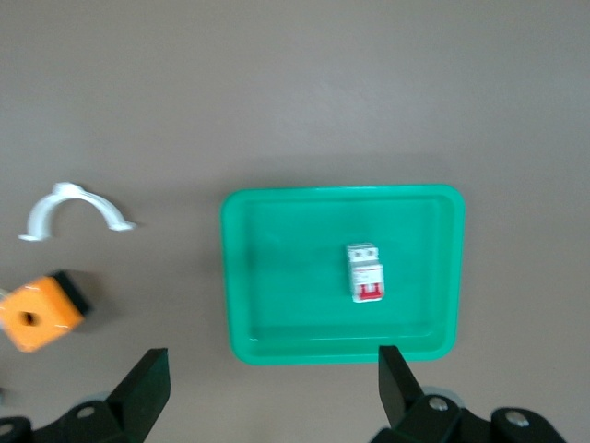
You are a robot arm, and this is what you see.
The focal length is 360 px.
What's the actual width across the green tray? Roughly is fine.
0.33 meters.
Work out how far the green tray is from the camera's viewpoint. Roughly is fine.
0.55 meters.
